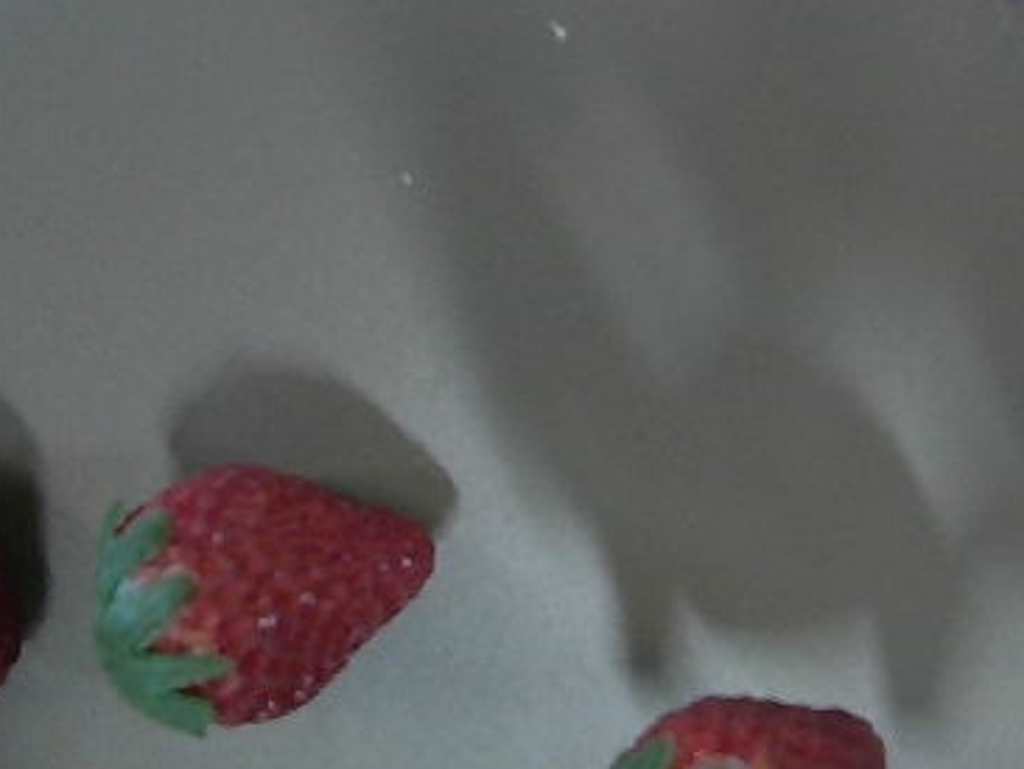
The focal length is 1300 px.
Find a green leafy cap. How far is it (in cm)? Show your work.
Location: (138, 611)
Opposite edges: (106, 522), (195, 733)
Apparent size = sqrt((195 - 106)^2 + (733 - 522)^2) = 229 px
Real size: about 2.8 cm
Distance from the camera = focal length * real size / apparent size = 1300 * 2.8 / 229 = 15.9 cm
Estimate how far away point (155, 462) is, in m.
0.170
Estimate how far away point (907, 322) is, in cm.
15.3
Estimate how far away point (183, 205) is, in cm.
15.8
